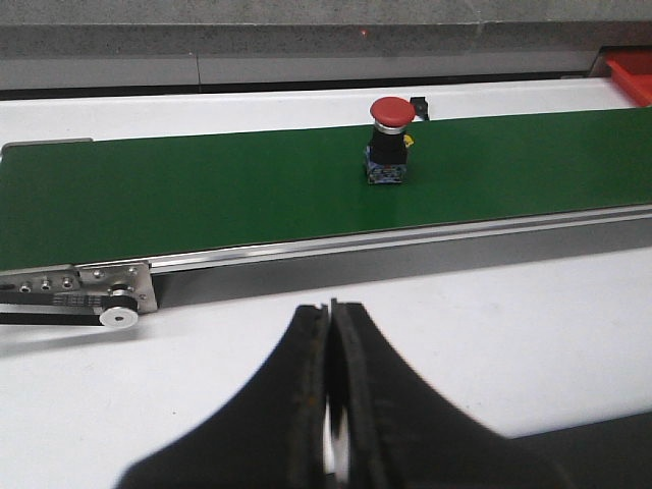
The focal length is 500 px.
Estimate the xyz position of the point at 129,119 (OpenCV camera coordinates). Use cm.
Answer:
(-23.8, -12.4, 60.9)

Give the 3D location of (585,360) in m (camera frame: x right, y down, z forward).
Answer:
(0.221, 0.118, 0.432)

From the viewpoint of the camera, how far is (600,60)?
0.753 meters

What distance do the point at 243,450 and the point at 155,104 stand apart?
635 millimetres

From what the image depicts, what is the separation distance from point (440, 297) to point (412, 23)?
14.38 inches

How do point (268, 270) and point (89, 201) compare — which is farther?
point (268, 270)

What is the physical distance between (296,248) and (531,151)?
0.271 metres

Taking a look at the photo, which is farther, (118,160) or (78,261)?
(118,160)

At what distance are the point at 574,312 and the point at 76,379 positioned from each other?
0.429 metres

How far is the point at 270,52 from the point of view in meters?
0.635

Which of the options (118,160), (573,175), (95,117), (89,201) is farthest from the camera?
(95,117)

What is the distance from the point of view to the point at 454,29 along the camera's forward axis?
0.657m

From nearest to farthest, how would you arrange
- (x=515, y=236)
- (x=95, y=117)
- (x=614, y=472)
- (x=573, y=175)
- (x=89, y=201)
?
(x=614, y=472) → (x=89, y=201) → (x=573, y=175) → (x=515, y=236) → (x=95, y=117)

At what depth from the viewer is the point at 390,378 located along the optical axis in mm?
83

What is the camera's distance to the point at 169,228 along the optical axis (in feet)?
1.338

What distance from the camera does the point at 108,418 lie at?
0.367 metres

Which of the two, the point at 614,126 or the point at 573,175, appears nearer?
the point at 573,175

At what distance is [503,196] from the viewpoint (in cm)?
46.3

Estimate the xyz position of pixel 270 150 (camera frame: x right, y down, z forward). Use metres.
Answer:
(-0.055, -0.069, 0.484)

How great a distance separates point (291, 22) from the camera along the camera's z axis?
2.003 ft

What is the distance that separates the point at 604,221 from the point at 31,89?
0.664 m

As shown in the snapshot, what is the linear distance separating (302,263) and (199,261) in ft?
0.371

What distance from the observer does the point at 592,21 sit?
2.270 feet
